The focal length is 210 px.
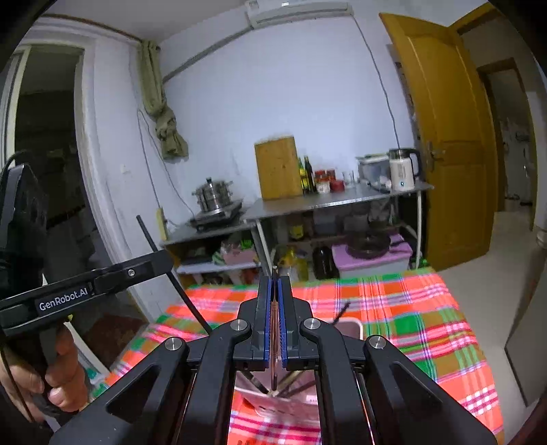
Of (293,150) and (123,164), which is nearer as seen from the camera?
(123,164)

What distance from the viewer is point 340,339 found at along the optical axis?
0.230 feet

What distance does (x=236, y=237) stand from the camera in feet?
4.44

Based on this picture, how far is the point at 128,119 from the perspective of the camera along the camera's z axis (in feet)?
3.51

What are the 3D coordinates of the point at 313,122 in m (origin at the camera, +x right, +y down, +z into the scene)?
(0.301, -0.781, 1.374)

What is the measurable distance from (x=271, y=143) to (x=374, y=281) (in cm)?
126.4

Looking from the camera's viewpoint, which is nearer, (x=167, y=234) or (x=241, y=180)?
(x=167, y=234)

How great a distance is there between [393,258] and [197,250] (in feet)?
4.46

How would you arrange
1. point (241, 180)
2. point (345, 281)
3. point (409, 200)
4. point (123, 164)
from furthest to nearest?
point (241, 180) > point (409, 200) > point (123, 164) > point (345, 281)

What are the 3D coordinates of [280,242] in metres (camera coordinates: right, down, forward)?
(0.064, 0.094, 1.588)

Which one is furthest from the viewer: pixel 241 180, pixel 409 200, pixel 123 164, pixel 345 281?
pixel 241 180

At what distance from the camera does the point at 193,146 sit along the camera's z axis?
1.57 m

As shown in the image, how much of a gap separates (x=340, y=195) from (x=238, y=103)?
1035 mm

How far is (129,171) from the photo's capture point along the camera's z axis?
1.12m

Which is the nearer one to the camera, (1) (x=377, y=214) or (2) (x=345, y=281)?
(2) (x=345, y=281)

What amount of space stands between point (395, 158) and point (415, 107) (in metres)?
0.42

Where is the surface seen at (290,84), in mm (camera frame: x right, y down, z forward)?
(134, -1079, 1291)

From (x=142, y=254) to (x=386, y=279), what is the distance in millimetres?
1343

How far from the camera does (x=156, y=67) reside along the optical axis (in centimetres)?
115.0

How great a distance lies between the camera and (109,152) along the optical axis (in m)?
0.95

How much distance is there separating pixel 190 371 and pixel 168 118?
1.80 metres

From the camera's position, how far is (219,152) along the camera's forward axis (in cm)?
156.3

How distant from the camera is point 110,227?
100.5 centimetres
